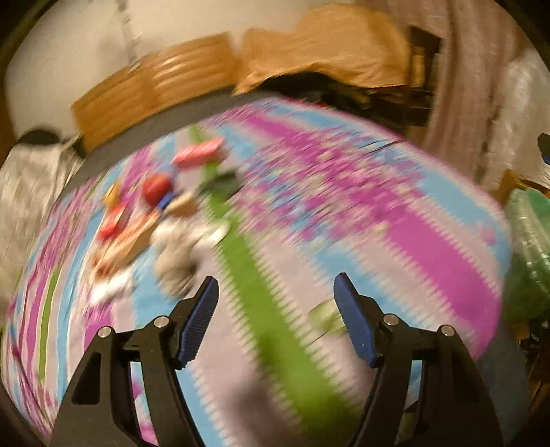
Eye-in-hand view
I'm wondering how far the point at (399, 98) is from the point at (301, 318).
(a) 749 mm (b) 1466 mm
b
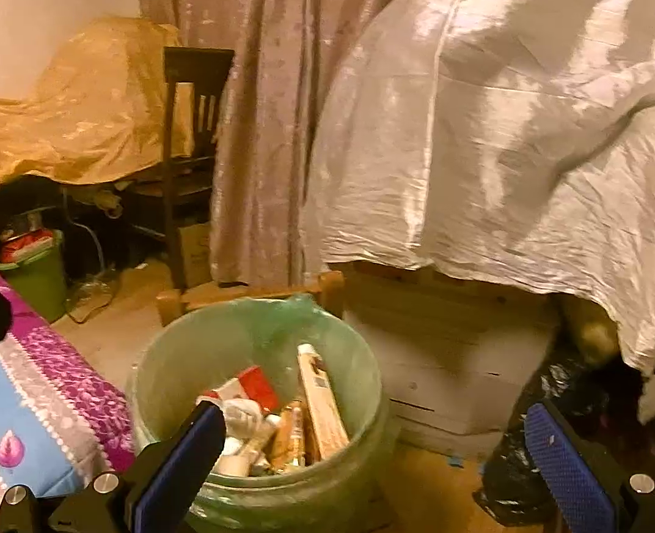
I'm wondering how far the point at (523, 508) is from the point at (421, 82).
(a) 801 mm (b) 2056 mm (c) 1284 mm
a
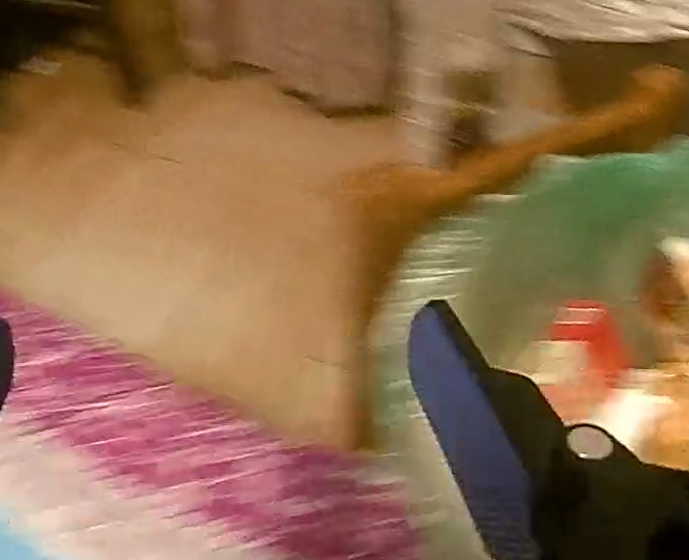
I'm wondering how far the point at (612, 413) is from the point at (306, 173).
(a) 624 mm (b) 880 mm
b
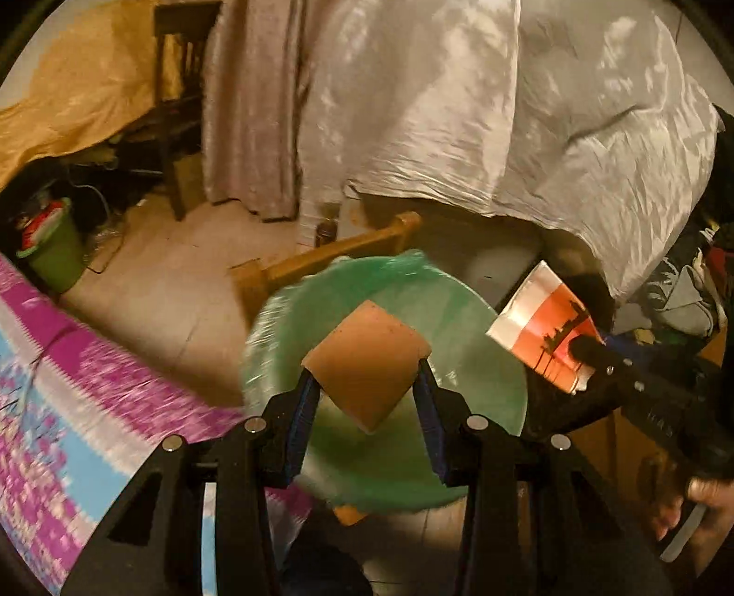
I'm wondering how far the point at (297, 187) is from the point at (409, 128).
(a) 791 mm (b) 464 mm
a
